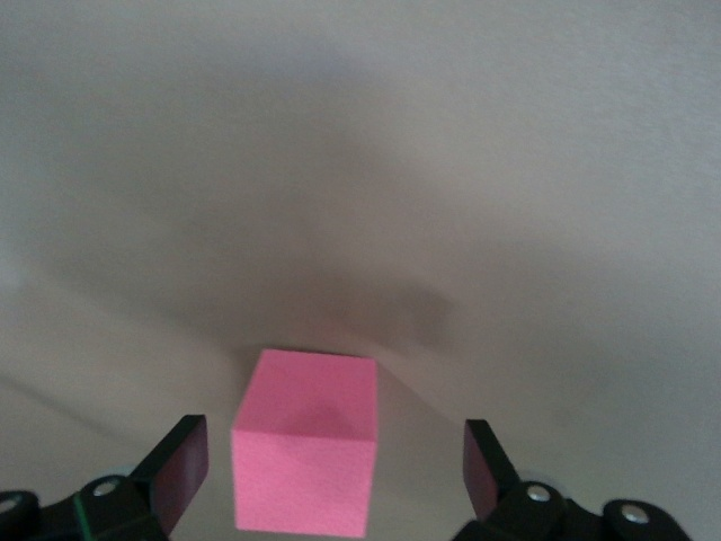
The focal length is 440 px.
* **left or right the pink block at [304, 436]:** Left
